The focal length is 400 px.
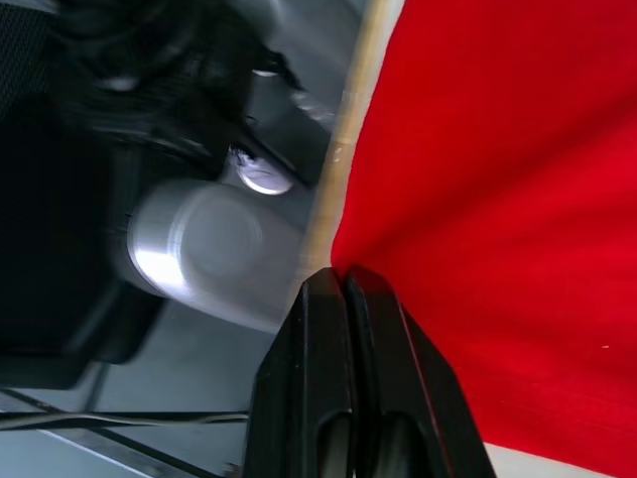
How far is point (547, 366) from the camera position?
0.10m

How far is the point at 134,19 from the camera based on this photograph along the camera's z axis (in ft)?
0.68

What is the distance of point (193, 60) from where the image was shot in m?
0.23

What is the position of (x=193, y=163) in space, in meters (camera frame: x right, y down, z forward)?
(-0.086, -0.051, 0.271)

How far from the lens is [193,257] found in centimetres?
24.4

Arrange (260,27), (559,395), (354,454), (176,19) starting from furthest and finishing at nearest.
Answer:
(260,27) > (176,19) > (559,395) > (354,454)

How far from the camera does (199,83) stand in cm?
23.8

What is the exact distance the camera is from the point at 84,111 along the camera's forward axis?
24.3cm

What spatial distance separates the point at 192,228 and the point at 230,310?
0.07 meters

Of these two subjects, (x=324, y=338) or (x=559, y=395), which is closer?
(x=324, y=338)

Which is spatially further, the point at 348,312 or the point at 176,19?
the point at 176,19

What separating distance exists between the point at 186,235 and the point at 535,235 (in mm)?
195

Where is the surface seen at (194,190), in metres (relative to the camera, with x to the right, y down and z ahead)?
(-0.081, -0.032, 0.256)

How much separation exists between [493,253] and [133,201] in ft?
0.76

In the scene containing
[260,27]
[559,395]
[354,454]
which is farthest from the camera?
[260,27]

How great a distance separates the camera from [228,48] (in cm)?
25.0

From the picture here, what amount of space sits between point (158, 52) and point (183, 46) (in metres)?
0.01

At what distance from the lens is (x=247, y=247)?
0.27 meters

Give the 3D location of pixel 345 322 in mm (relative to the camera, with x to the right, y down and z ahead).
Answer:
(5, 15, 70)

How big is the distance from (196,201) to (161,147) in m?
0.04

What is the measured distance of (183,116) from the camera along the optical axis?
23.9 cm

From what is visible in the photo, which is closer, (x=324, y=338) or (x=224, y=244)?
(x=324, y=338)
